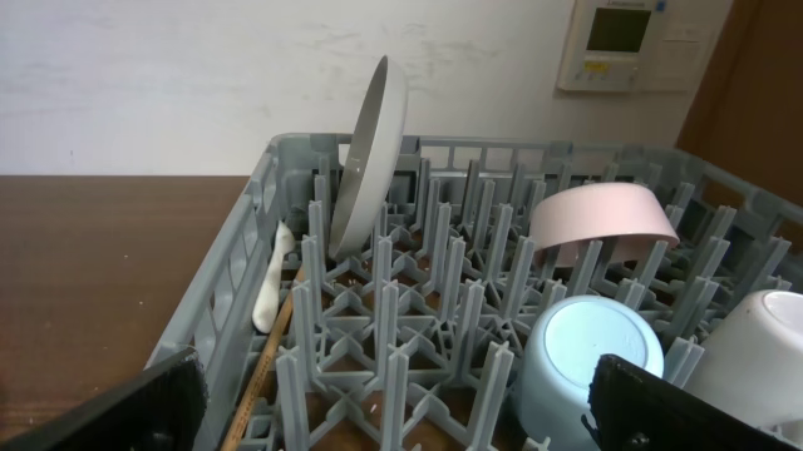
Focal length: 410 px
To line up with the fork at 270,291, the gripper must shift left.
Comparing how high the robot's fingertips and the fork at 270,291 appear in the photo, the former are lower.
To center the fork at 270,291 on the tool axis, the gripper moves 4.1 inches to the left and 4.6 inches down.
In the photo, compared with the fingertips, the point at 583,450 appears lower.
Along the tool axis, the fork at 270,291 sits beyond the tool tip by 8.1 inches.
